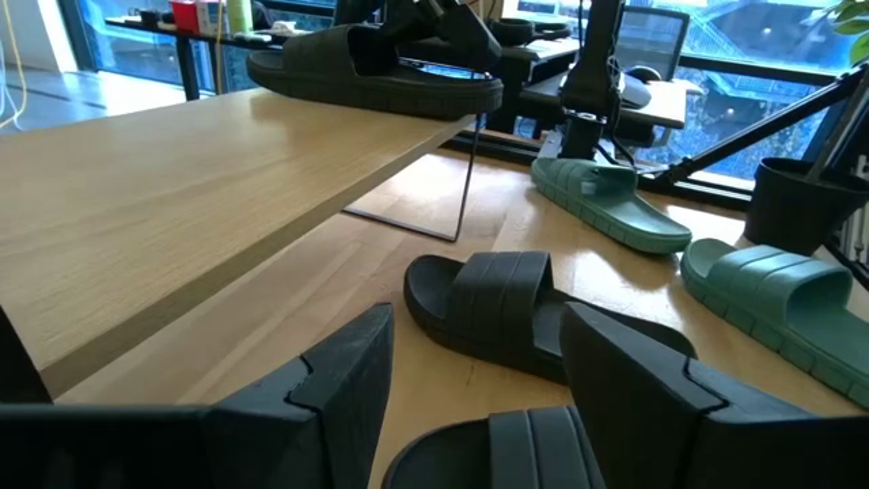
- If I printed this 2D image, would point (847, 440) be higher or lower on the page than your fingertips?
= Lower.
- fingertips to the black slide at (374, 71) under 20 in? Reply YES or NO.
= YES.
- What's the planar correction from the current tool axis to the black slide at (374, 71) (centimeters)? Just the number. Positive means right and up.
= -7.0, 7.1
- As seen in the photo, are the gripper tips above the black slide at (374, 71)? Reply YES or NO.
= NO.
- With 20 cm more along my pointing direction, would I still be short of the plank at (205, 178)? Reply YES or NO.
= NO.
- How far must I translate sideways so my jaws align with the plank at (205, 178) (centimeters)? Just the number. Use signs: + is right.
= -13.1
